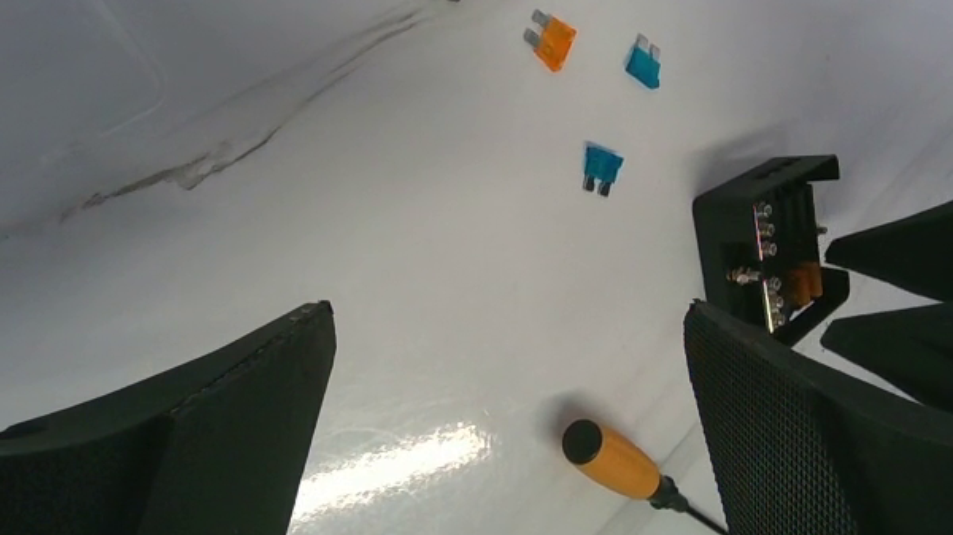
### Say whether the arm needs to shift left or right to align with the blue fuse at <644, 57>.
right

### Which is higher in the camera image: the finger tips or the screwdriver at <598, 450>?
the finger tips

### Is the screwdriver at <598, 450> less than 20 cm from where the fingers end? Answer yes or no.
yes

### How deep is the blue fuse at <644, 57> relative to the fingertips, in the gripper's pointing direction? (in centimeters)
15.9

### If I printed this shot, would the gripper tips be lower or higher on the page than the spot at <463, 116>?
lower

